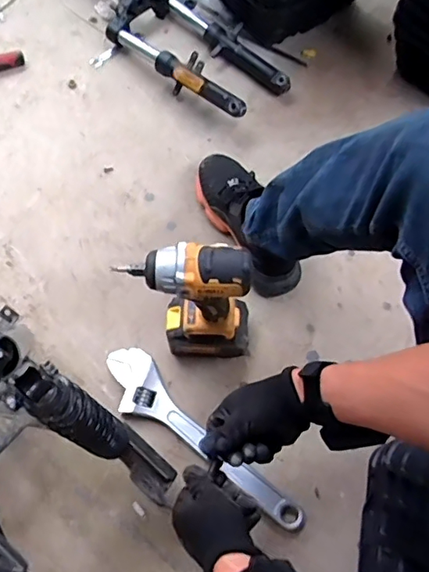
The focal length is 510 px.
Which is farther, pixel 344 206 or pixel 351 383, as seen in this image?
pixel 344 206

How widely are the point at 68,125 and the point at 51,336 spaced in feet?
1.450

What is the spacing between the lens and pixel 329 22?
3.727 ft

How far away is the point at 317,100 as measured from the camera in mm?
1019

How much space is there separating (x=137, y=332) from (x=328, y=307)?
12.41 inches

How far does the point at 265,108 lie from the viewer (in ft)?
3.323

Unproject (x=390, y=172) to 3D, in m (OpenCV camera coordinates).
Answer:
(0.161, -0.104, 0.480)

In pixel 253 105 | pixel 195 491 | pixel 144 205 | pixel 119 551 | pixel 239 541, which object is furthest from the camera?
pixel 253 105

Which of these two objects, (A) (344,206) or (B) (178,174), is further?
(B) (178,174)

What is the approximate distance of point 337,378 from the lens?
49.8cm

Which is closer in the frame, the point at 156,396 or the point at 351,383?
the point at 351,383

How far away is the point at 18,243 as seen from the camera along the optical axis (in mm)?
887

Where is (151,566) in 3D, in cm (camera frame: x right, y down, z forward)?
(-8.6, 38.2, 68.7)

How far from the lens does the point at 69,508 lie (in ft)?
2.345

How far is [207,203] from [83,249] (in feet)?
0.757

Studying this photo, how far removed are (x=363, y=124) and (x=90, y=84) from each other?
55.2 cm

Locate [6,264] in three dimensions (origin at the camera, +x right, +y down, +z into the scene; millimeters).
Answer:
(-360, -38, 865)

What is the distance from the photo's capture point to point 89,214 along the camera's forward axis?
90.8cm

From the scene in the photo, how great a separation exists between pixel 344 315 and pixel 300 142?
13.65 inches

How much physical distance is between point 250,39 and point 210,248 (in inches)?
27.50

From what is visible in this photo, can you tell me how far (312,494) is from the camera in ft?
2.389

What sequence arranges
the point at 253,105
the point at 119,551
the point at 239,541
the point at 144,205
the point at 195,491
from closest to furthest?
the point at 239,541
the point at 195,491
the point at 119,551
the point at 144,205
the point at 253,105

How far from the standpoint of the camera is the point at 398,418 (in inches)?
17.19
